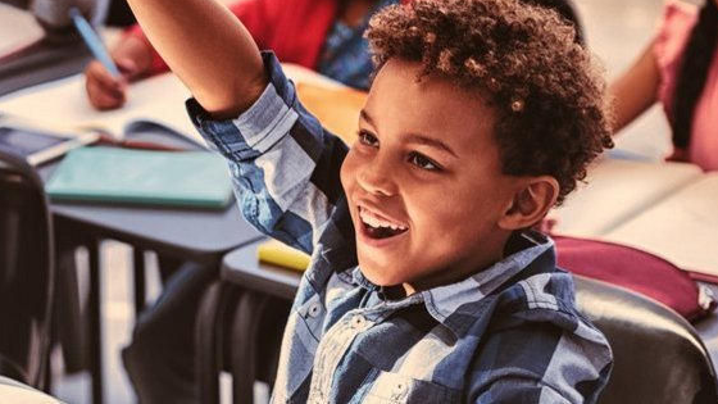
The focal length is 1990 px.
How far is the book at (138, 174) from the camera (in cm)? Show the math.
Opposite edges: (48, 175), (230, 184)
Real size ≈ 20.8 cm
Size in the image = sqrt((230 - 48)^2 + (184 - 175)^2) = 182 px
Distance = focal length * real size / size in the image = 1990 * 20.8 / 182 = 227.4 cm
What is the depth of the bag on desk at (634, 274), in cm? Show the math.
Opposite edges: (552, 237), (717, 304)
Real size ≈ 16.9 cm
Size in the image = sqrt((717 - 552)^2 + (304 - 237)^2) = 178 px
Distance = focal length * real size / size in the image = 1990 * 16.9 / 178 = 188.9 cm
